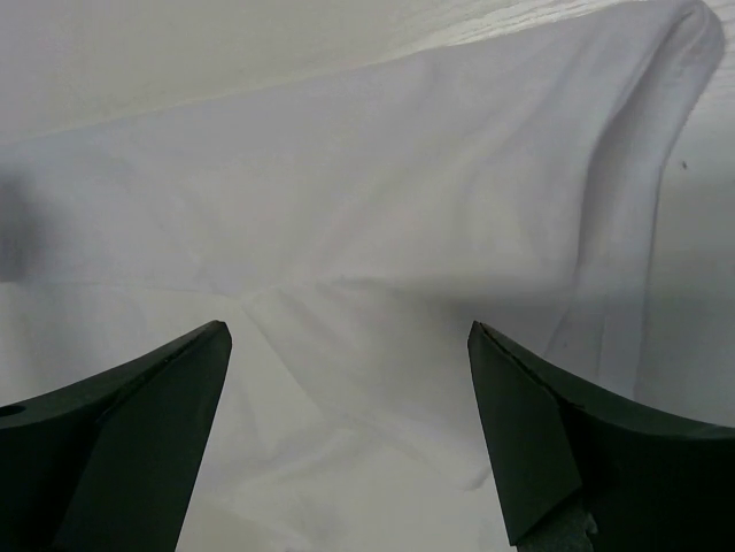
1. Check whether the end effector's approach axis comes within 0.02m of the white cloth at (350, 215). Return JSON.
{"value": false}
